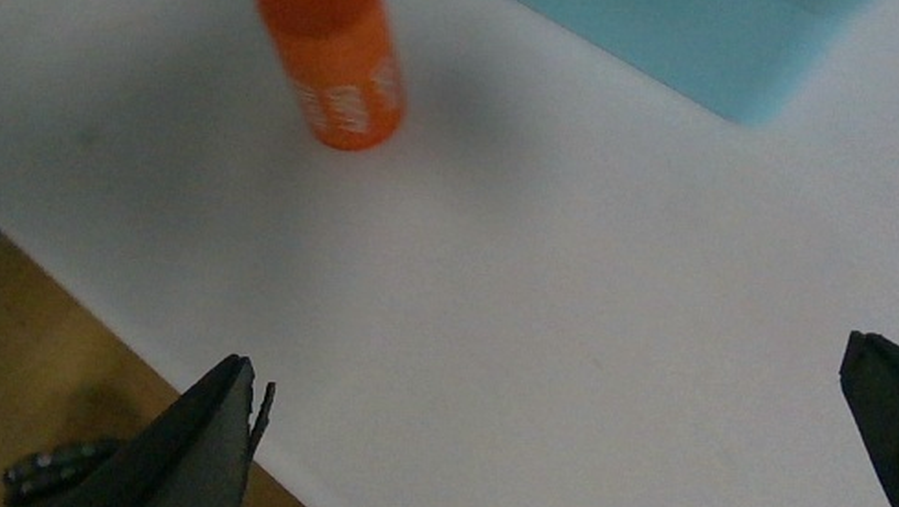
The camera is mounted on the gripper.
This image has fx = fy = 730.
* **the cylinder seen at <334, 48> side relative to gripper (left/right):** left
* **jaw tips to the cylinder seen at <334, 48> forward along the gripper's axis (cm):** 17.3
